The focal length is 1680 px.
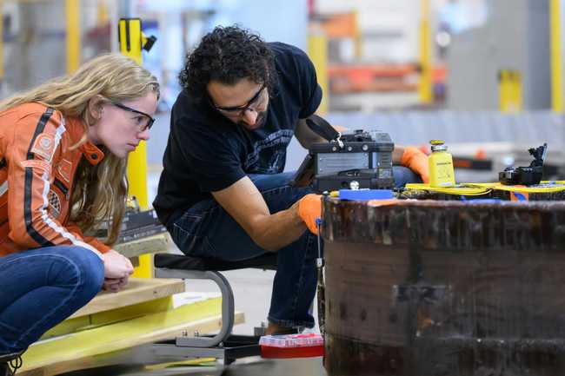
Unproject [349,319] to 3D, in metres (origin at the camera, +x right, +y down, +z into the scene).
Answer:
(0.17, 0.32, 4.12)

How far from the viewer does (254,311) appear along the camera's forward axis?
750cm

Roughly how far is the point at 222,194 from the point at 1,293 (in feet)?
3.52

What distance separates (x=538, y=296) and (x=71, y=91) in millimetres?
1568

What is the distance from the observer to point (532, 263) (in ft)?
12.4

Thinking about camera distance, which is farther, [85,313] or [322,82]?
[322,82]

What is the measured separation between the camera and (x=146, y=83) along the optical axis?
4.90m

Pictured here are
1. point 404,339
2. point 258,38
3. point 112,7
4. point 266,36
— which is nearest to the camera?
point 404,339

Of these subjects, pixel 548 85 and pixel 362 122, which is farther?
pixel 548 85

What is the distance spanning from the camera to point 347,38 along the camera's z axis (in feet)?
153

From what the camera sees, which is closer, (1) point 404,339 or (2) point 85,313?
(1) point 404,339

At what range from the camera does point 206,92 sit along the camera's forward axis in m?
5.13

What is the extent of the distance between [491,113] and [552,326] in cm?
1567

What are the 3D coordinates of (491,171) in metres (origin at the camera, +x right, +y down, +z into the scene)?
(1.62, -0.13, 13.08)

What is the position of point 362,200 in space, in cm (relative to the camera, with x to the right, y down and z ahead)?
(19, 3, 399)

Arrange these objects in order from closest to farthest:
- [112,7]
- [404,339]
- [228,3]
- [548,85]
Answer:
[404,339], [112,7], [228,3], [548,85]

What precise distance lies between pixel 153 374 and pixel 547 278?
2.06 m

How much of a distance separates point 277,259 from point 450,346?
5.66 ft

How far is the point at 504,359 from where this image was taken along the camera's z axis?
12.6 feet

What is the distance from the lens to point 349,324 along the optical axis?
13.5 ft

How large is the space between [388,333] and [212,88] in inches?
51.3

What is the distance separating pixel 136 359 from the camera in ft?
19.5

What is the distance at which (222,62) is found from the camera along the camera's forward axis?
496 cm
